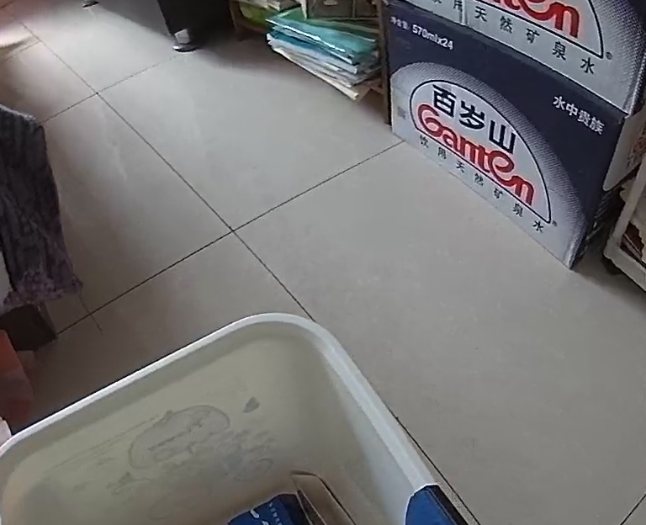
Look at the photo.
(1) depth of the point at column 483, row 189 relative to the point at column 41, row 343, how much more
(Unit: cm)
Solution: 13.0 cm behind.
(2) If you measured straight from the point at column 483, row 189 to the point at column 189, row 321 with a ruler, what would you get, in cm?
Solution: Close to 44.2 cm.
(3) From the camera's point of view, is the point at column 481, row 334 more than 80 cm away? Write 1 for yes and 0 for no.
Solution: 0
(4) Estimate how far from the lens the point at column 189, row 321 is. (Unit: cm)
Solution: It's roughly 61.4 cm from the lens.
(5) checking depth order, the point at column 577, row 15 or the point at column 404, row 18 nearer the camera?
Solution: The point at column 577, row 15 sits closer.
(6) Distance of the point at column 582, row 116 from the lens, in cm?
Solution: The point at column 582, row 116 sits about 50.5 cm away.
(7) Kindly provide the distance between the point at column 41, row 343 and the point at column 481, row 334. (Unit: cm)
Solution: Roughly 54.3 cm.
